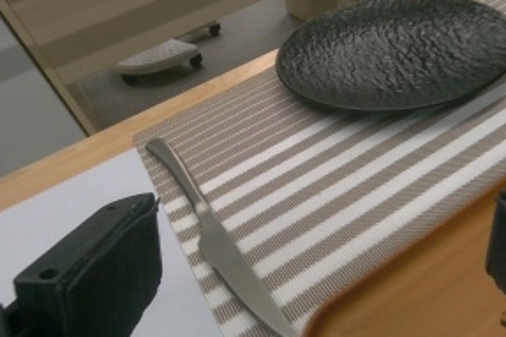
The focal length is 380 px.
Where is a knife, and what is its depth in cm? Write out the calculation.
Position in the image: (221, 249)
Edges: (203, 257), (231, 238)
Size in the image = √((231 − 203)² + (257 − 238)²) = 34 px
Real size ≈ 2.1 cm
Distance from the camera = focal length × real size / size in the image = 380 × 2.1 / 34 = 23.5 cm
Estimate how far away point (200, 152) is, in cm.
32.2
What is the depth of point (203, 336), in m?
0.20
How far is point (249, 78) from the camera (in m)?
0.40
